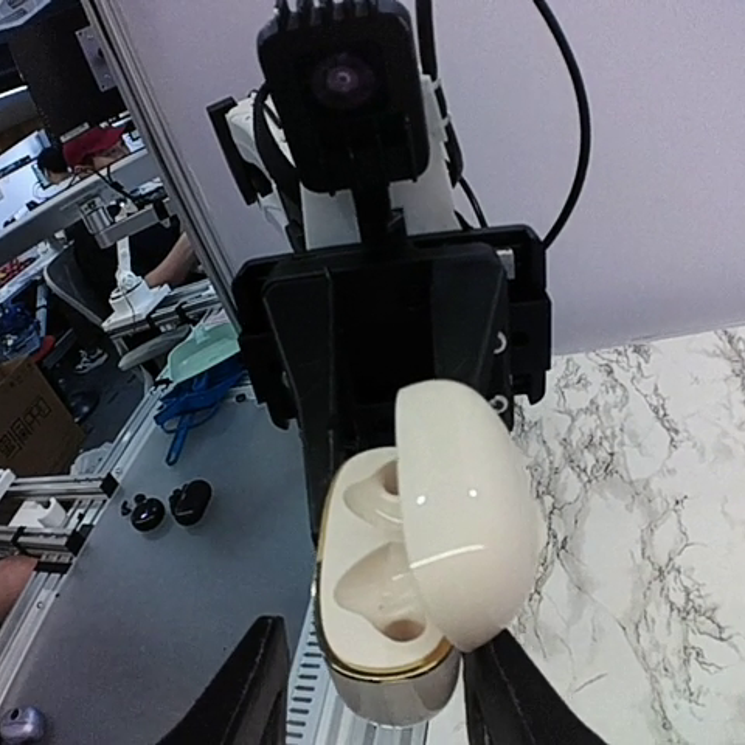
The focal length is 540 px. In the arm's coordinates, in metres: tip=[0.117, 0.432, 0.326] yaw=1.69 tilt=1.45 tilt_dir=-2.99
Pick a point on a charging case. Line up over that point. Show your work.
Charging case: at (432, 519)
Where the gripper would land: (377, 640)
Gap right in the image ≈ 0.019 m
Gap up in the image ≈ -0.003 m
Image right, in the arm's axes = (cos(yaw), sin(yaw)) = (cos(1.69), sin(1.69)) = (-0.119, 0.993)
Image up, in the arm's axes = (-sin(yaw), cos(yaw)) = (-0.993, -0.119)
Move = gap right * image right + gap up * image up = 0.019 * (-0.119, 0.993) + (-0.003) * (-0.993, -0.119) = (0.001, 0.019) m
Goal = tip + move = (0.117, 0.432) + (0.001, 0.019) = (0.118, 0.451) m
Length of the move = sqrt(0.001^2 + 0.019^2) = 0.019 m
Lined up before moving (within 0.02 m)? 0.019 < 0.02, so yes
